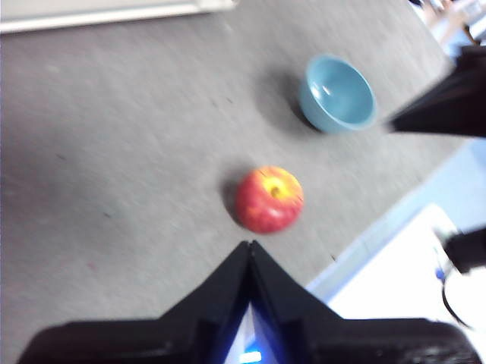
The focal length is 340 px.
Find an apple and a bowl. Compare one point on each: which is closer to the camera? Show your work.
Apple: at (269, 199), depth ≈ 38.2 cm
Bowl: at (339, 92), depth ≈ 54.5 cm
Compare the depths: 38.2 < 54.5
Closer to the camera: apple
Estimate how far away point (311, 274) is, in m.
0.417
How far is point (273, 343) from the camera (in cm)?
7.9
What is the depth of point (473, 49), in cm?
22.3
